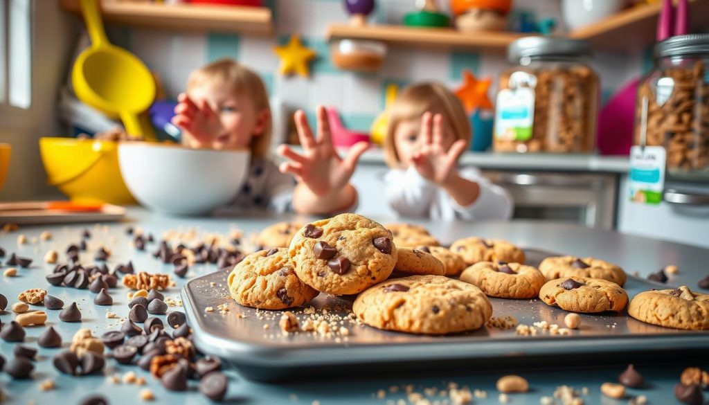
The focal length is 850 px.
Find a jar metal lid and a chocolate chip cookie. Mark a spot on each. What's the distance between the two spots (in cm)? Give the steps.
Jar metal lid: at (547, 48), depth ≈ 109.6 cm
Chocolate chip cookie: at (423, 305), depth ≈ 55.3 cm
Difference across the image ≈ 33.5 cm
Depth difference = 109.6 - 55.3 = 54.3 cm
Straight-line distance = sqrt(difference across the image^2 + depth difference^2) = sqrt(33.5^2 + 54.3^2) = 63.8 cm
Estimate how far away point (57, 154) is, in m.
0.97
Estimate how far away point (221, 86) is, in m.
1.10
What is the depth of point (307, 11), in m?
1.46
